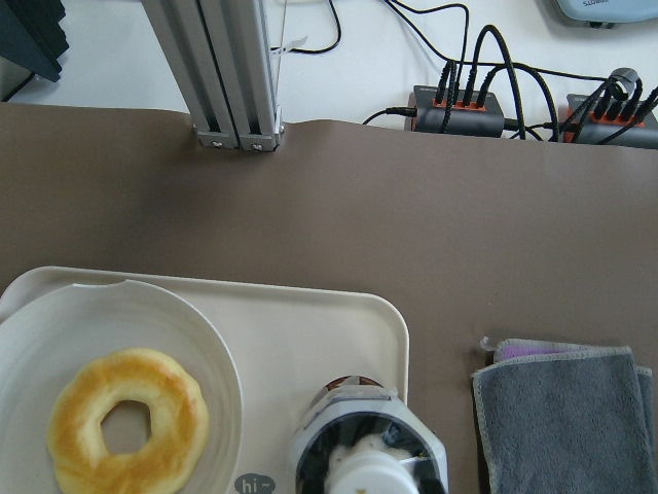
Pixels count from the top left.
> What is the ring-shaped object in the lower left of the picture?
A ring-shaped bread or bagel
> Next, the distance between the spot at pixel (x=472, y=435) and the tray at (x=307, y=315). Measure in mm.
The distance is about 152 millimeters.
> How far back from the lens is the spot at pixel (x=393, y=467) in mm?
About 191 millimeters.
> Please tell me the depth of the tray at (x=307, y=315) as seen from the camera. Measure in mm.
370 millimeters or so.
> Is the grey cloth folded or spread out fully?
Folded
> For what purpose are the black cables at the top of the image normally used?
They are normally used to carry power or data between electronic devices.
